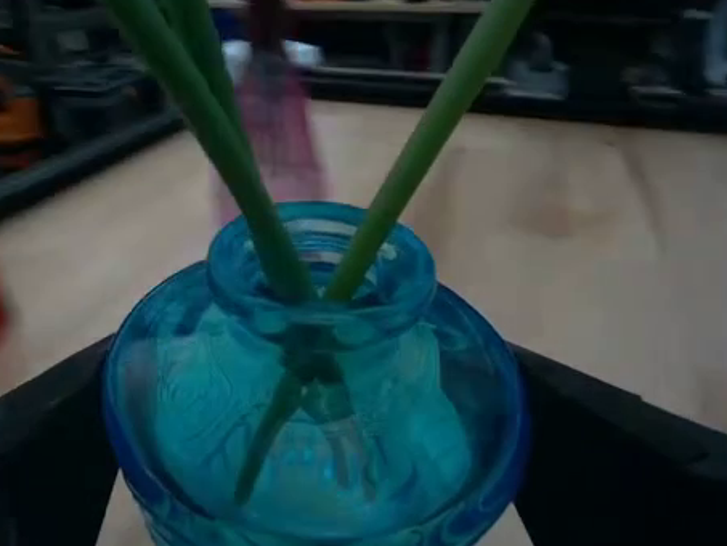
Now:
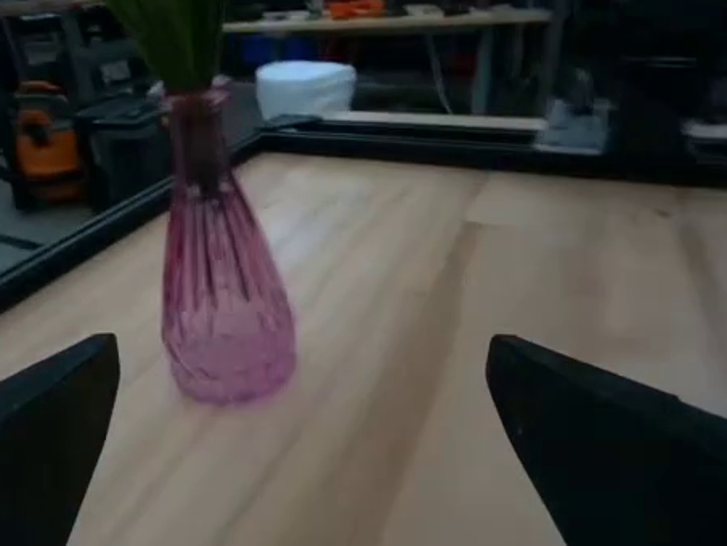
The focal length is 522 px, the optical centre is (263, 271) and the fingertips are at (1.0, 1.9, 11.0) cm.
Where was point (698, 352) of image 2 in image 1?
[642, 227]
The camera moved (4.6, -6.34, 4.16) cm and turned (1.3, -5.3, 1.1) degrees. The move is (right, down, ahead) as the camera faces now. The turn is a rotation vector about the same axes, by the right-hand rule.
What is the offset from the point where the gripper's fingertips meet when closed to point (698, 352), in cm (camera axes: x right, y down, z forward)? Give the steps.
Same point in image 1: (642, 227)
Lens distortion: small
Corrected for the turn = (642, 227) rotated by (-1.3, 5.3, -1.1) degrees = (720, 228)
Shift in y = 228 − 352 = -124 px
Pixels from centre = 228 − 271 = -43 px
Depth = (focal length × move down − pixels from centre × move ahead) / shift = (522 × (-6.34) − (-43) × 4.16) / (-124) = (-3309.48 − (-178.88)) / (-124) = -3130.6 / (-124) = 25.2 cm
Right of the camera ≈ 21.4 cm
Down from the camera ≈ 4.0 cm
From the fingertips = (right, down, depth) − fingertips = (21.4, 4.0, 25.2) − (1.0, 1.9, 11.0) = (20.4, 2.1, 14.2) cm
Is that point where the fingertips would close? no
